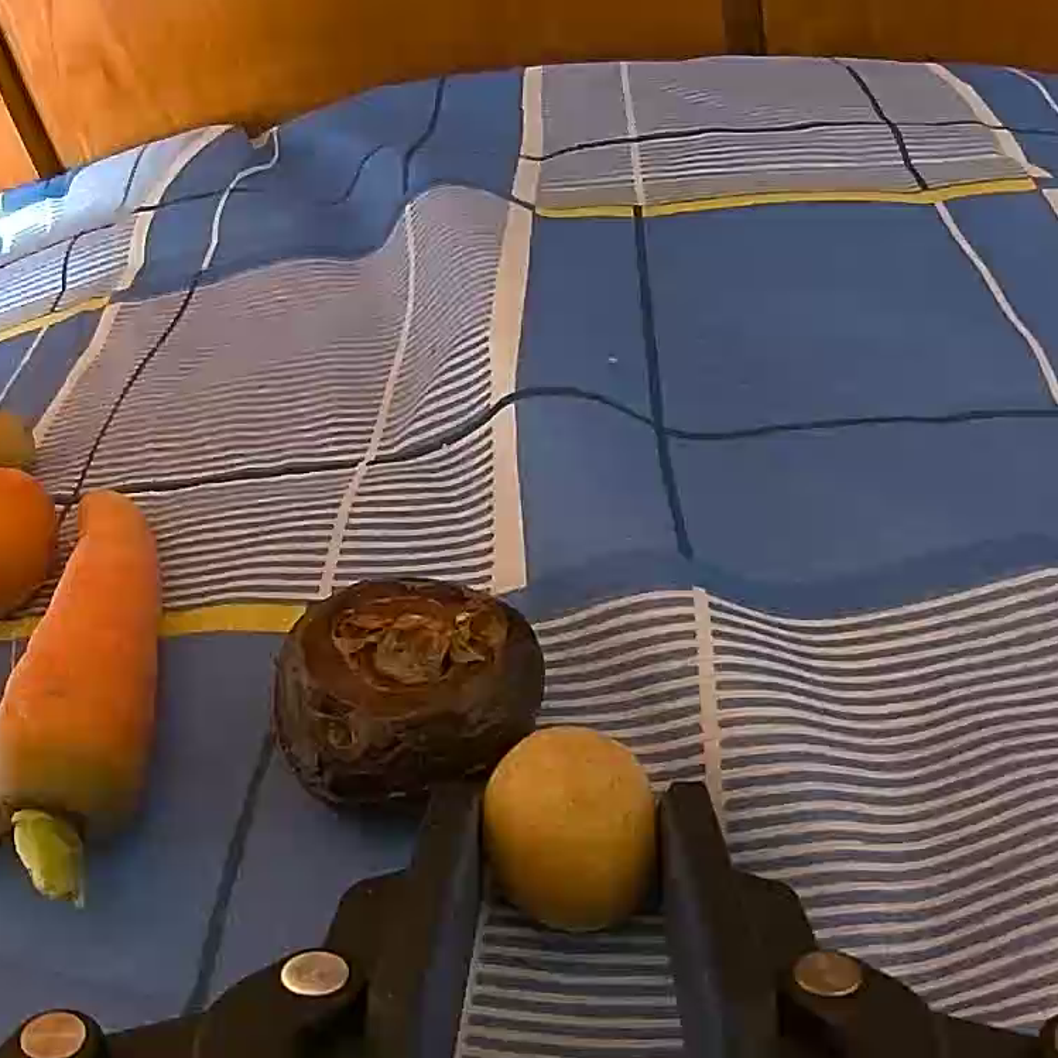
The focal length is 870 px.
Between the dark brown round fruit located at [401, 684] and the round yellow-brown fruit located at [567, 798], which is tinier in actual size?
The round yellow-brown fruit.
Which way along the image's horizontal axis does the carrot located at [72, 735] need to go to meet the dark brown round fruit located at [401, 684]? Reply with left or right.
Right.
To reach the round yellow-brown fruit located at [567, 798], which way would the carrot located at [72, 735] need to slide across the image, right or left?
Right.
